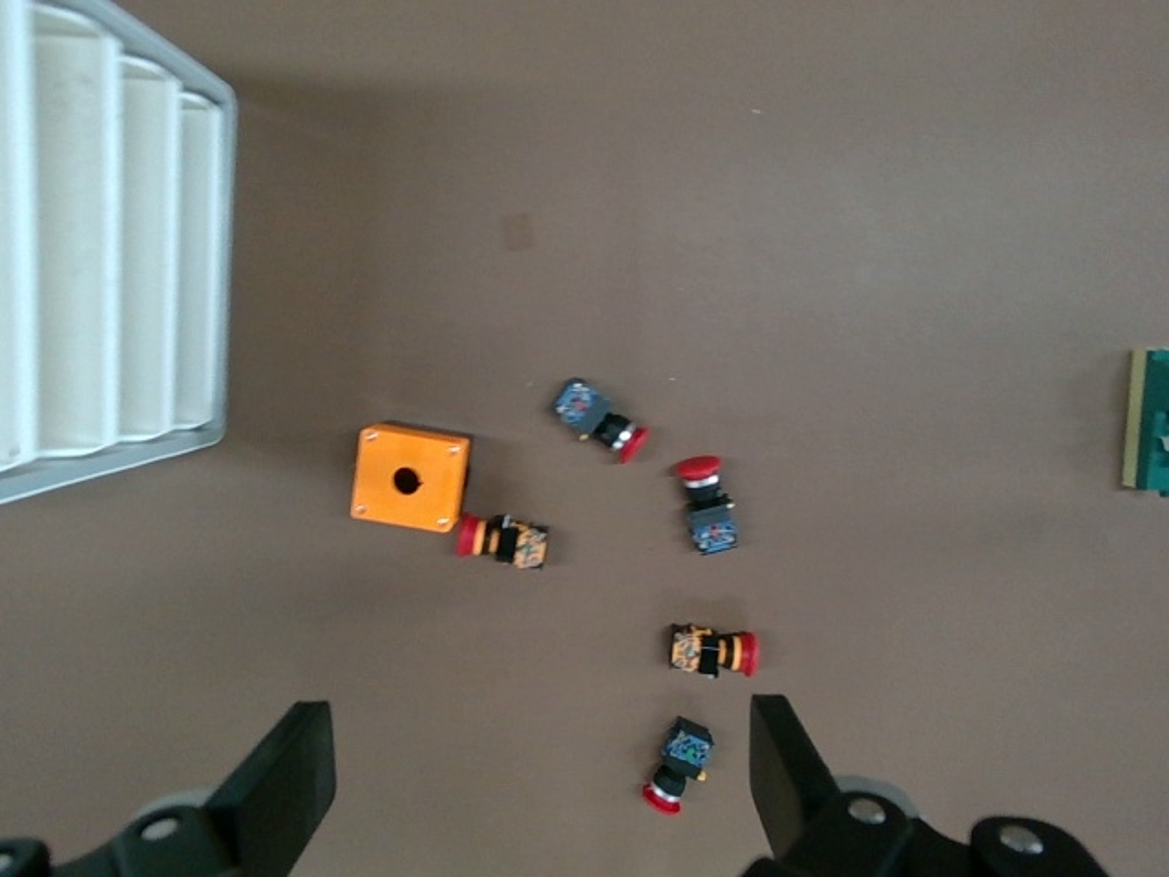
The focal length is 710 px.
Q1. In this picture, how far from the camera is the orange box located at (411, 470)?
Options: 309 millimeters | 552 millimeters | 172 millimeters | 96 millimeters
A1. 552 millimeters

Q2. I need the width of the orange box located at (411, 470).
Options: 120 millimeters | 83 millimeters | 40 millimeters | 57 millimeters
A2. 83 millimeters

